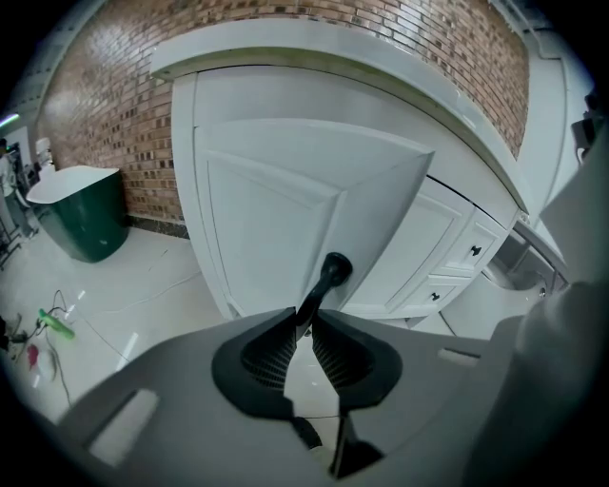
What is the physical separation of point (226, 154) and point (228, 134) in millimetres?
31

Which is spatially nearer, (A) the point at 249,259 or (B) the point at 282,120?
(B) the point at 282,120

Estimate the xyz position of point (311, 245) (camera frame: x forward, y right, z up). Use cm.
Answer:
(27.8, 1.1, -0.7)

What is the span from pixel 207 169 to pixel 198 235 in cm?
15.3

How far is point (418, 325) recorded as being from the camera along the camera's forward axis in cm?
59.6

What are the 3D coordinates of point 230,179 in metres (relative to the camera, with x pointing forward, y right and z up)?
(0.210, -0.124, 0.104)

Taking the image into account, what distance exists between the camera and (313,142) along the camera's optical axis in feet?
0.576

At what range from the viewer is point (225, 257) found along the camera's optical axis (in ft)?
1.038

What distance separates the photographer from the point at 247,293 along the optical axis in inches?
15.58

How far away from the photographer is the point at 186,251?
29.87 inches

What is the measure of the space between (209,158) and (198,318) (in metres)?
0.647

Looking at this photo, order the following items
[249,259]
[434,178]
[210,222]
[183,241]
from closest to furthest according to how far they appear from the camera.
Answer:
[434,178] → [210,222] → [249,259] → [183,241]

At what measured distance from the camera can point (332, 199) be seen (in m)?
0.220

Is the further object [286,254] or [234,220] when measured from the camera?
[286,254]

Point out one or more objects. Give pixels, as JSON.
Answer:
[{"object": "rough brick wall", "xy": [104, 114]}, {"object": "green tub", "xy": [82, 214]}]

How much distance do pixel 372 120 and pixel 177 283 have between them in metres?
0.964

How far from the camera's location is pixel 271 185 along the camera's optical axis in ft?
0.708

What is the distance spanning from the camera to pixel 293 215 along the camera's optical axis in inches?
9.61
